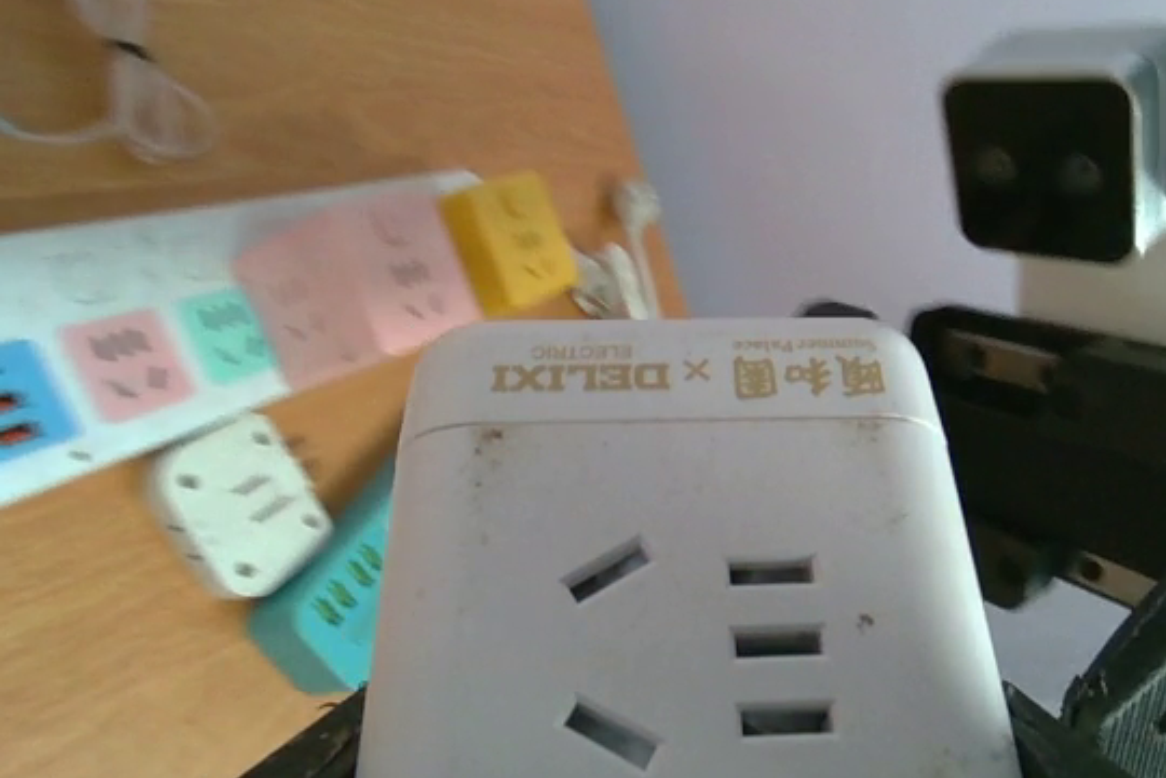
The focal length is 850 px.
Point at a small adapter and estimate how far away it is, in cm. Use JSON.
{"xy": [687, 692], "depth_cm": 7.0}
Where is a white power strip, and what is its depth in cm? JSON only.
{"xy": [126, 318], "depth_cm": 29.0}
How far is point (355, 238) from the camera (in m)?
0.309
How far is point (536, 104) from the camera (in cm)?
59.2
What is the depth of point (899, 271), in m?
0.697
